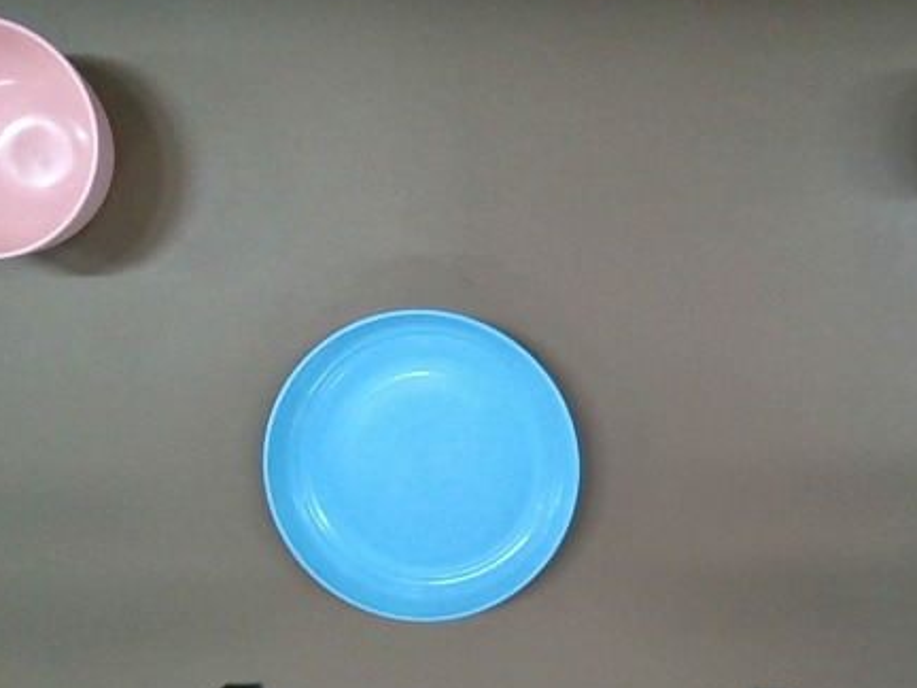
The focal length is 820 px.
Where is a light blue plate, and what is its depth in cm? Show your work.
Position in the image: (421, 449)
Endpoints: (264, 466), (578, 466)
Apparent span = 578 − 264 = 314 px
Actual span ≈ 20.1 cm
Distance from the camera = focal length × actual span ÷ apparent span = 820 × 20.1 ÷ 314 = 52.5 cm
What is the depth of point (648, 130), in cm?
51.9
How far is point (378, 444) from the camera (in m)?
0.538
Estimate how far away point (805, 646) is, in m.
0.554
